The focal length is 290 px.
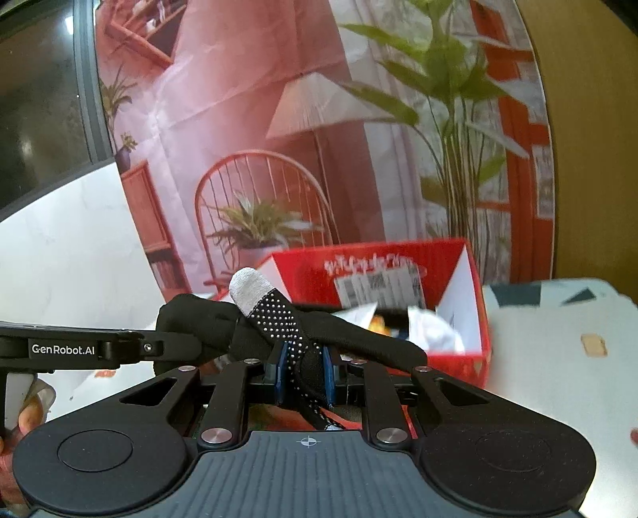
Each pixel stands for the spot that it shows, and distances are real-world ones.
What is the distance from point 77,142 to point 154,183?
0.69 meters

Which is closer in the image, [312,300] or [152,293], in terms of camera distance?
[312,300]

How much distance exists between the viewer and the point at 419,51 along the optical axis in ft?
1.36

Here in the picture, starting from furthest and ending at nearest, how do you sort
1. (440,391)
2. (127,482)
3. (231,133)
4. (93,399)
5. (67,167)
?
(67,167), (231,133), (93,399), (440,391), (127,482)

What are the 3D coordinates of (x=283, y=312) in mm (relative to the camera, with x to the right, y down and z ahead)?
(-10, 17, 145)

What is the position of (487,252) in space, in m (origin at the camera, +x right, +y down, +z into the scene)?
(0.382, -0.054, 0.543)

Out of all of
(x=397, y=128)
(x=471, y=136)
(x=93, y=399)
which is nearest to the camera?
(x=93, y=399)

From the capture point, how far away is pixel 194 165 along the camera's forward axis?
73.6 centimetres

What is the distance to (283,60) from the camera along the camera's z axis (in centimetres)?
52.0

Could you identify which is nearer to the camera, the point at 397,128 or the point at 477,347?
the point at 477,347

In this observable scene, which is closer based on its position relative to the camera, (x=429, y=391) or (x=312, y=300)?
(x=429, y=391)

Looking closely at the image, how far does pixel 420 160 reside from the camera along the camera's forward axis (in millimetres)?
529

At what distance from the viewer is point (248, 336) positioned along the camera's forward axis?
14.6 cm

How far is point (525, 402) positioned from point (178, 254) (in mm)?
968

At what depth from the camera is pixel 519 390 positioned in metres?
0.25

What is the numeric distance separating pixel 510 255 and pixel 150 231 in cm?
105.3

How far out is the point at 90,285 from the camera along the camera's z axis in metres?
1.03

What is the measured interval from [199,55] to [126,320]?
1092 mm

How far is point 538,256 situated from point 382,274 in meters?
0.39

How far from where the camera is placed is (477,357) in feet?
0.56

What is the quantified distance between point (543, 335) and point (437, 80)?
1.567ft

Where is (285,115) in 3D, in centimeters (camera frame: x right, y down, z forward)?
(-4.3, -35.6, 58.6)

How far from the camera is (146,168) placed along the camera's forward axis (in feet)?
2.65
